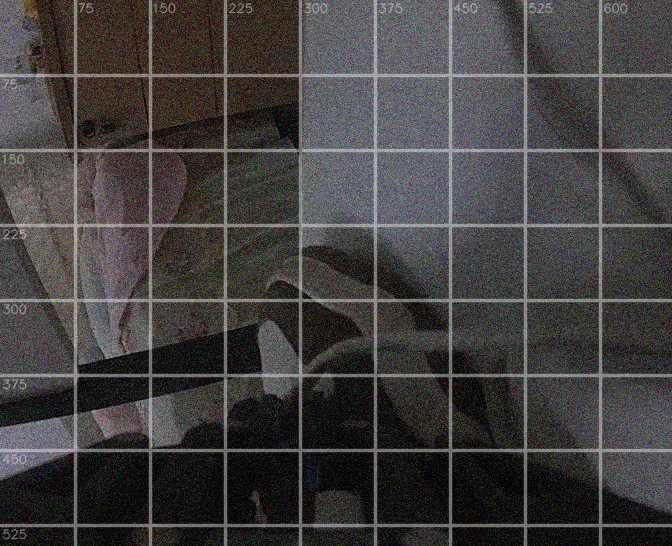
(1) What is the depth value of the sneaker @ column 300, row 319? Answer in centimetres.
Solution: around 20.8 centimeters
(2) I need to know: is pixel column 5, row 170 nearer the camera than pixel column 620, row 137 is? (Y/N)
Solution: N
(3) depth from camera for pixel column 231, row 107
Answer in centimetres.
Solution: around 89.7 centimeters
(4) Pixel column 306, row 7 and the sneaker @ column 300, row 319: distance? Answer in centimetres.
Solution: around 15.7 centimeters
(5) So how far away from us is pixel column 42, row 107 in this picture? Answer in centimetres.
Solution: around 99.2 centimeters
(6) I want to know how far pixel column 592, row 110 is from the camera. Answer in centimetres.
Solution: around 9.5 centimeters
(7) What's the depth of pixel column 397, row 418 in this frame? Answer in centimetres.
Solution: around 15.7 centimeters
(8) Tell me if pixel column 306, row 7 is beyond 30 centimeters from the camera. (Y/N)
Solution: N
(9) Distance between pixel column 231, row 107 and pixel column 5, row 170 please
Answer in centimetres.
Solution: around 66.6 centimeters
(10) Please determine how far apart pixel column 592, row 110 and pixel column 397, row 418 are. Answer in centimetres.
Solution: around 11.8 centimeters
